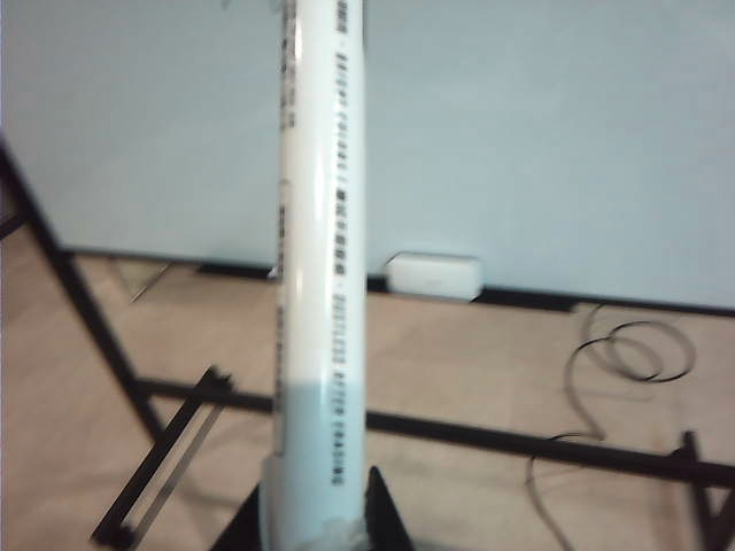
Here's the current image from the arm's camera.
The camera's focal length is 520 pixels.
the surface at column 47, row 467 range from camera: 140.8 cm
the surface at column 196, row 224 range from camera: 84.3 cm
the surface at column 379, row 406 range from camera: 146.5 cm
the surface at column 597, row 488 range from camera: 120.2 cm
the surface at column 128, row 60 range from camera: 69.4 cm
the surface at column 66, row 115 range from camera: 77.7 cm
